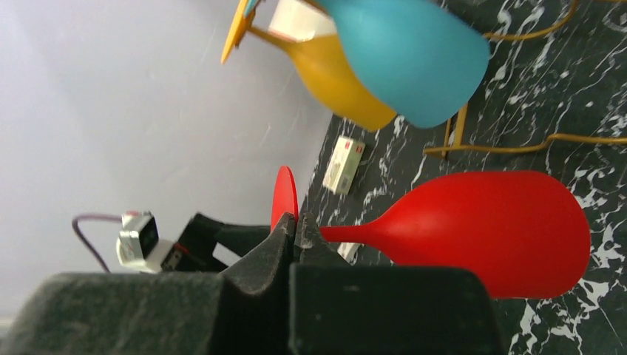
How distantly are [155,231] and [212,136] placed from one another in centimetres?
38.2

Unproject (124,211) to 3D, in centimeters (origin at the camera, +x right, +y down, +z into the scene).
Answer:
(-42.1, 6.7, 70.8)

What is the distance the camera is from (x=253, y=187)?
2.660 ft

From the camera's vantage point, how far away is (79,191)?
2.173ft

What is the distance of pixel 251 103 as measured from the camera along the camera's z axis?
0.75m

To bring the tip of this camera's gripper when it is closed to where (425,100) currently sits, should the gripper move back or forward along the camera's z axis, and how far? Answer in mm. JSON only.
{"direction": "forward", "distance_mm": 90}

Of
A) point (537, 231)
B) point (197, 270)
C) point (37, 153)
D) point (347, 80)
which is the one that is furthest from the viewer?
point (37, 153)

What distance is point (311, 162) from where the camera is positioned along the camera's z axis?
845 mm

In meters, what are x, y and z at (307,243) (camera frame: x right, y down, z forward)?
(-0.002, 0.020, 0.100)

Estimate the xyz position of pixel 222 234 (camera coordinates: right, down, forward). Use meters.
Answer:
(-0.125, 0.074, 0.437)

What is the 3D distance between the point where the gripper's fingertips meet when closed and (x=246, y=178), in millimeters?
667

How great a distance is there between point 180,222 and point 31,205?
28.2 centimetres

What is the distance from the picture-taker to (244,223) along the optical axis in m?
0.83

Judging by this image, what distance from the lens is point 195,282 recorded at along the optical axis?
0.03 meters

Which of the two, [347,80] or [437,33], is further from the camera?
[347,80]

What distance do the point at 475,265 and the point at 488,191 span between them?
0.04 metres

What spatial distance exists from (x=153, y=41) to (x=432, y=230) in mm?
685

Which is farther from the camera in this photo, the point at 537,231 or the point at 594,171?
the point at 594,171

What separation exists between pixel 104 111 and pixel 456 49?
2.210 ft

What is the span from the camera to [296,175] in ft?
2.78

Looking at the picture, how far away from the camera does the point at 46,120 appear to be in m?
0.61

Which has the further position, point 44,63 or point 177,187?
point 177,187

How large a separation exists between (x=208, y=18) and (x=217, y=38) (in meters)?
0.04

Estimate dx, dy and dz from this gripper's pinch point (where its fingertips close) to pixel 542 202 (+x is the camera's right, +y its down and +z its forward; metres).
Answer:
(0.133, -0.006, 0.024)

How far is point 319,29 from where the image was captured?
0.45 m

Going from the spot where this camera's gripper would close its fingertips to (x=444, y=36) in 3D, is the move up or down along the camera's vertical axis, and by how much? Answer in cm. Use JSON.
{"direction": "up", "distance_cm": 11.7}

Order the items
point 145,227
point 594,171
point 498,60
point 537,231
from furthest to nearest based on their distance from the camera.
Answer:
1. point 498,60
2. point 145,227
3. point 594,171
4. point 537,231
